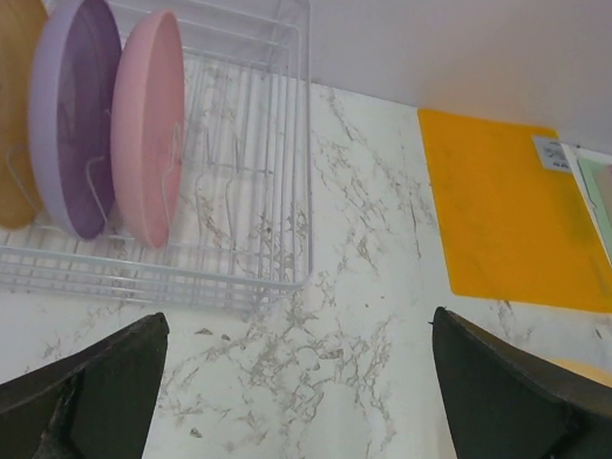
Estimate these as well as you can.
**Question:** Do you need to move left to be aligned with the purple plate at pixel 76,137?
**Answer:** yes

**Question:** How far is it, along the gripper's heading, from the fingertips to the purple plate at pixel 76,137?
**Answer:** Approx. 23 cm.

